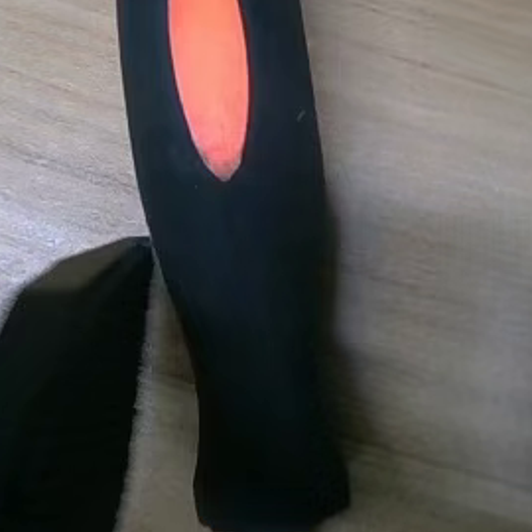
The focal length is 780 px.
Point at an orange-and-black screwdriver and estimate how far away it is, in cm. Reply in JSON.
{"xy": [221, 205], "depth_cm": 9.2}
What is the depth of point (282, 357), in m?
0.092
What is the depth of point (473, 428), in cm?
10.3
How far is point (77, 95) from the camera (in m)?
0.119
